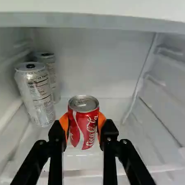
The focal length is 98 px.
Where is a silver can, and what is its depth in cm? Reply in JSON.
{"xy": [37, 95], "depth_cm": 20.1}
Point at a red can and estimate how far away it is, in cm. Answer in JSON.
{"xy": [83, 126], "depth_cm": 17.2}
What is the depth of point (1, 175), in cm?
17.6
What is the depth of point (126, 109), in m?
0.451
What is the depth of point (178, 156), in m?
0.232
